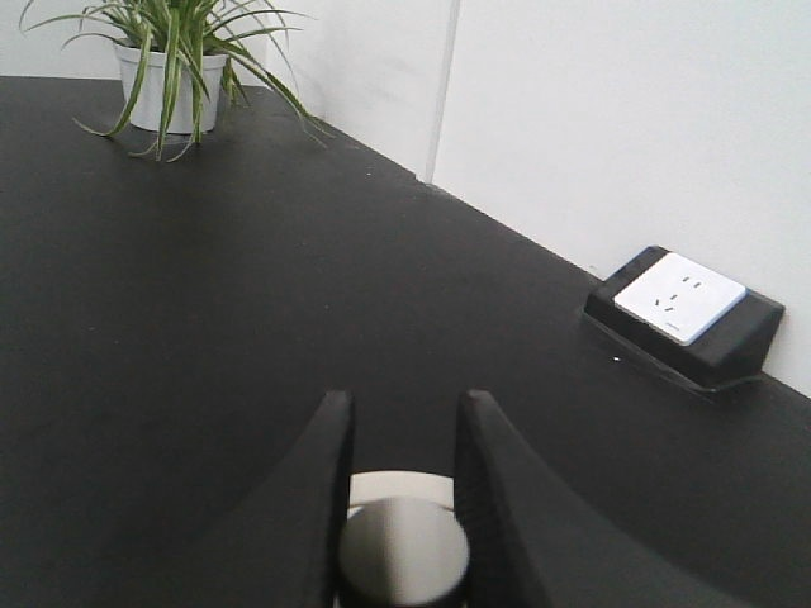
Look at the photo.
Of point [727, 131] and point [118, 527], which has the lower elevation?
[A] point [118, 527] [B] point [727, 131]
A

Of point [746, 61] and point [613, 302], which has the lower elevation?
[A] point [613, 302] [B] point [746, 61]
A

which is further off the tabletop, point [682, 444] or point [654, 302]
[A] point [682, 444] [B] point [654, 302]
B

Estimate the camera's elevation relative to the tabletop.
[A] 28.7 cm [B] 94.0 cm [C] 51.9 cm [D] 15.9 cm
A

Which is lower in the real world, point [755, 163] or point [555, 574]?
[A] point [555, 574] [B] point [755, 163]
B

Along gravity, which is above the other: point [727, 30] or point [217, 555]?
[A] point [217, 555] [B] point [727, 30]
B

